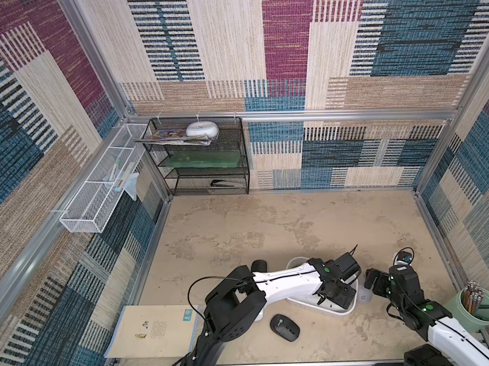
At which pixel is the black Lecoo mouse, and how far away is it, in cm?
(282, 325), 82.8 cm
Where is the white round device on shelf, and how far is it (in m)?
(209, 130), 0.899 m
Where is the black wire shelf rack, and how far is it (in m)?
(192, 156), 0.998 m
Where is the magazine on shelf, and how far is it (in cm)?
(174, 136), 93.5 cm
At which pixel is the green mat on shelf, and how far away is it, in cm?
(186, 159), 99.8 cm
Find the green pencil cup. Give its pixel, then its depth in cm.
(464, 302), 74.9 cm
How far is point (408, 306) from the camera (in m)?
0.643
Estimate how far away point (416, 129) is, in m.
1.033
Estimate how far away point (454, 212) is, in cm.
102.8
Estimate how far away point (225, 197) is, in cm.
121.1
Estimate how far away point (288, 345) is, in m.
0.814
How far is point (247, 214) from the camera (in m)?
1.152
